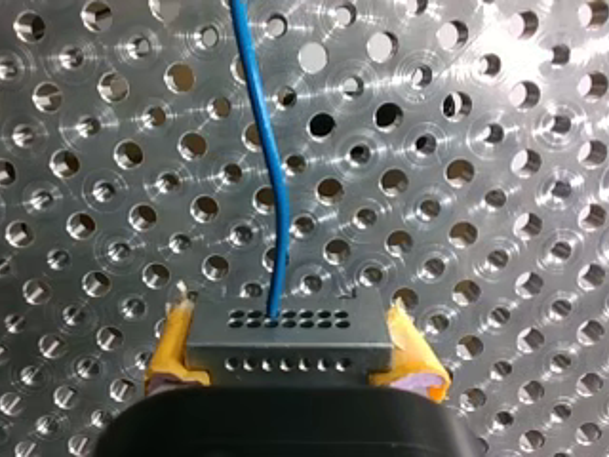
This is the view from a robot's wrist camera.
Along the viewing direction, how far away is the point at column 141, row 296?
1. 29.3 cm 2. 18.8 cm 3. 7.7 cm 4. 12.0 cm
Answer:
2
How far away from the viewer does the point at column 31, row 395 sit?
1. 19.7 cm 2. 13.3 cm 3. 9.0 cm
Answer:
1
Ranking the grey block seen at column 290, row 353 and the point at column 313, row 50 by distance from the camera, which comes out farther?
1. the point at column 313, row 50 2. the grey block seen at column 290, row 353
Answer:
1
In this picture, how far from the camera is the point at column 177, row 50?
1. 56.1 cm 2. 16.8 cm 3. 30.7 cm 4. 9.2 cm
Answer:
2
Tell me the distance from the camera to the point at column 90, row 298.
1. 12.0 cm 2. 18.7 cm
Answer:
2
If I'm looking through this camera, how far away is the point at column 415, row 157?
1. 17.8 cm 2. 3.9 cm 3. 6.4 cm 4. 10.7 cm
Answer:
1
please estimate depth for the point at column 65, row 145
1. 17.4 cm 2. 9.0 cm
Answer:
1
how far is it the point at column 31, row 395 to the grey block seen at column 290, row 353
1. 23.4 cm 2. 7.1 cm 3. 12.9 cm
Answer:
3
